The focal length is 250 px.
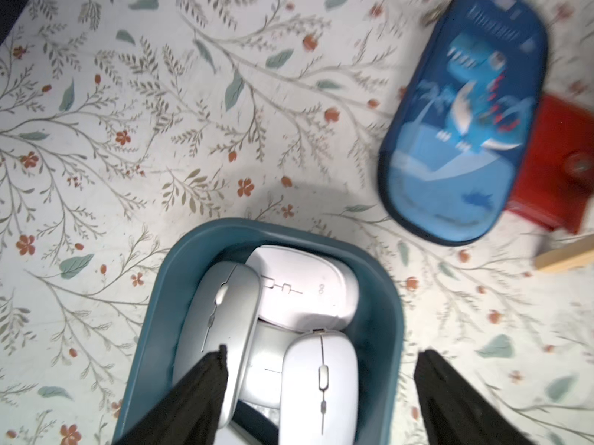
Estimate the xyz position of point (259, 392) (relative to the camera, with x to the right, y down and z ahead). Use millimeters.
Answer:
(-28, 123, 197)

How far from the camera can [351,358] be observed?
174 mm

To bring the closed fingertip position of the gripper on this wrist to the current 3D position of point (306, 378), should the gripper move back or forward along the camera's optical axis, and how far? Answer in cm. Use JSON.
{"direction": "forward", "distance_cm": 7.4}

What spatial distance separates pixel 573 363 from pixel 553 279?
0.068m

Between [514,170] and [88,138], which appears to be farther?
[88,138]

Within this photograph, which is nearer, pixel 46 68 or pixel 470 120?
pixel 470 120

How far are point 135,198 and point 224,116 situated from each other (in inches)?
4.35

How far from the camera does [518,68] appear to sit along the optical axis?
0.631 feet

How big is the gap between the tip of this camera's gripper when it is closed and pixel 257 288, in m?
0.099

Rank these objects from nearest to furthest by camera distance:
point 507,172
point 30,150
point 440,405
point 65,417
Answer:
point 440,405
point 507,172
point 65,417
point 30,150

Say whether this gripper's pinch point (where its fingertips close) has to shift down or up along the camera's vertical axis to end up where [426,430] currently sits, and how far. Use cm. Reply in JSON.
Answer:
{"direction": "down", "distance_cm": 1.7}

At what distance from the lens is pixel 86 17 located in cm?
27.4

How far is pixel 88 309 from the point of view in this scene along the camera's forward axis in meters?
0.241

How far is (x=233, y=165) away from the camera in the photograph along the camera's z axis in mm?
243

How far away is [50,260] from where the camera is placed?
249 millimetres

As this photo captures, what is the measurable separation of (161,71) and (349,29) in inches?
7.53

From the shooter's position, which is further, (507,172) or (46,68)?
(46,68)

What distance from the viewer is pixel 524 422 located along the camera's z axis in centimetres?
19.5

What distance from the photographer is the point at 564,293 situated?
0.663 feet

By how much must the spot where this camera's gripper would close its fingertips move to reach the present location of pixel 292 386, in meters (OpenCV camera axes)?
(-0.011, 0.054, 0.075)

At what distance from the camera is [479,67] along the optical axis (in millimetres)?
191

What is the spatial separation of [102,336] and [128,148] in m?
0.163

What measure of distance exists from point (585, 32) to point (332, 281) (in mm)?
341

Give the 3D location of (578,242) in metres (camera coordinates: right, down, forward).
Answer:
(0.217, 0.014, 0.173)

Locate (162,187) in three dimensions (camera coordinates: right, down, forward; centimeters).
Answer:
(-12.5, -3.1, 24.7)

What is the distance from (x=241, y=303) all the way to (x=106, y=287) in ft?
0.472

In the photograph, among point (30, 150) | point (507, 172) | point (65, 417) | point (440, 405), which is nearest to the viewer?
point (440, 405)
